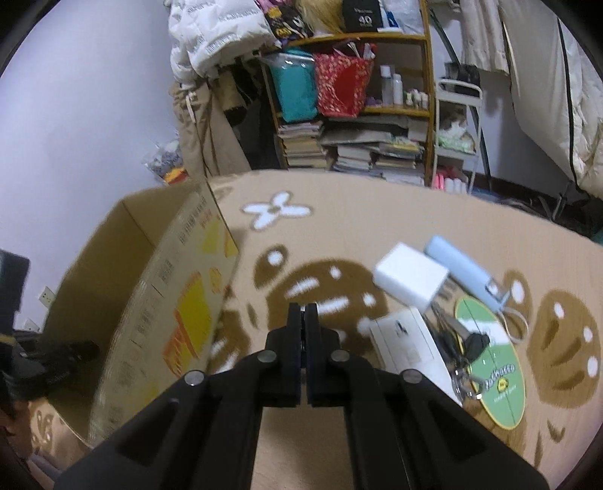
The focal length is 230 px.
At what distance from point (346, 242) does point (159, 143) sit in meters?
1.204

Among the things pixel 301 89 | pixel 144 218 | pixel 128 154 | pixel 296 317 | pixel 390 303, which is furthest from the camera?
pixel 128 154

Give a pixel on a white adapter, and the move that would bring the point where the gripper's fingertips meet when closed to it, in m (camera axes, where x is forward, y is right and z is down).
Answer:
(413,279), offset (0.063, 0.101, -0.011)

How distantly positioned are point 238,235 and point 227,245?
6.8 cm

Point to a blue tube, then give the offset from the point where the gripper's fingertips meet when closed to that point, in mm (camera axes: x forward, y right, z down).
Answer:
(464, 271), offset (64, 165, -15)

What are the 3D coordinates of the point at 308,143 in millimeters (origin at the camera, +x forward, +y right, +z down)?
(951, 38, -473)

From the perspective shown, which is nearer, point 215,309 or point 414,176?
point 215,309

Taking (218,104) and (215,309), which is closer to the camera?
(215,309)

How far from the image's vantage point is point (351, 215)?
30.7cm

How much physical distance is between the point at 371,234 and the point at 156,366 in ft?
0.853

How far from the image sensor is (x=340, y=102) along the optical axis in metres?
0.721

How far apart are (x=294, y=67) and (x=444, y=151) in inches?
26.15

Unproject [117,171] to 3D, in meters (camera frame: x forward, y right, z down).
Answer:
(0.820, -0.882, -0.385)

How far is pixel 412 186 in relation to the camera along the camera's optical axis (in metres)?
0.343

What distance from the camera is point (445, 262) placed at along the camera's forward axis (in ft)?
0.694

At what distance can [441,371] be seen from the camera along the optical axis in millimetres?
142

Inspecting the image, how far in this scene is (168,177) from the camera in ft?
3.206

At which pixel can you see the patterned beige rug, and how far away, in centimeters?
(377,226), 28.5 centimeters

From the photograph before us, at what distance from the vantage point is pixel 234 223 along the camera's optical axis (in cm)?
33.6

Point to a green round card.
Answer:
(490,366)

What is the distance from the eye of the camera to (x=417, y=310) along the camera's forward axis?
0.598 feet

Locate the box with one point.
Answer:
(158, 309)

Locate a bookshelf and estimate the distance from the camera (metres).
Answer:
[358, 113], 0.751 metres
